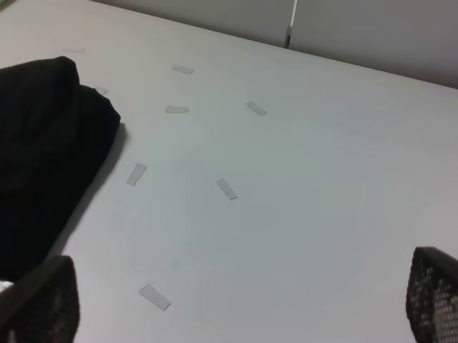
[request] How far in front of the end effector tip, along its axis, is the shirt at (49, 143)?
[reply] 29.4 cm
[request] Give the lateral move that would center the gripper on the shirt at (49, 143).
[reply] left 17.2 cm
